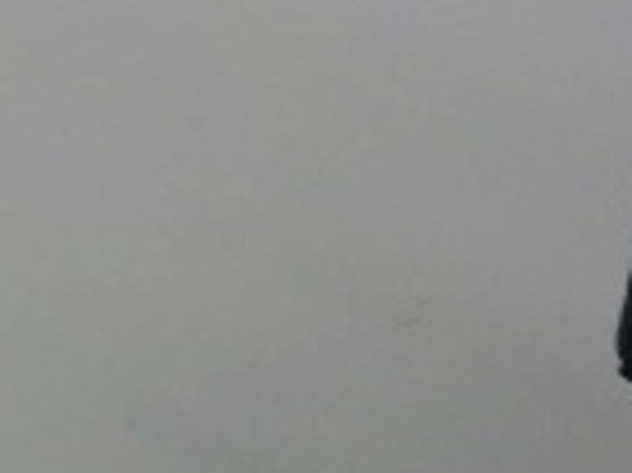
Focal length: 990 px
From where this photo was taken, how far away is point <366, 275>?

about 27.9 centimeters

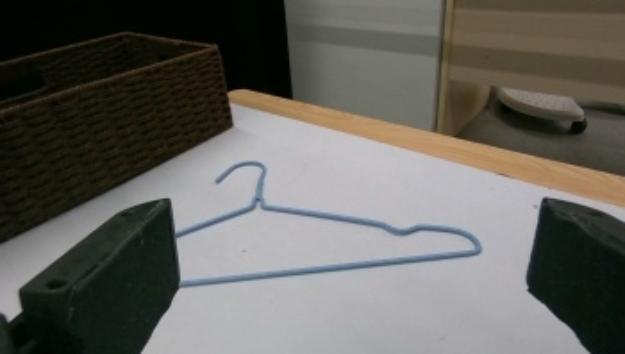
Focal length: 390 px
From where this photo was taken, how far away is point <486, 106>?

about 196.2 centimeters

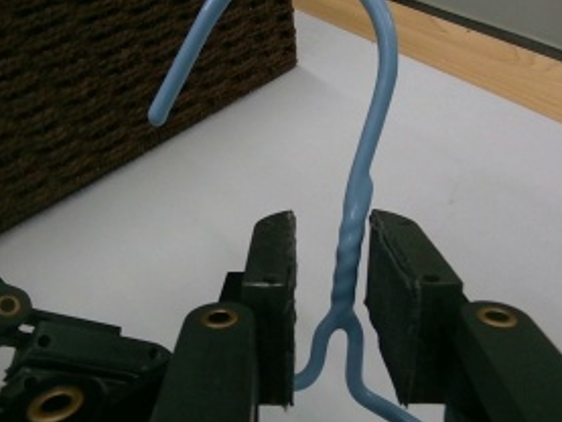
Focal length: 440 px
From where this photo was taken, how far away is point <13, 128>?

about 24.0 centimeters

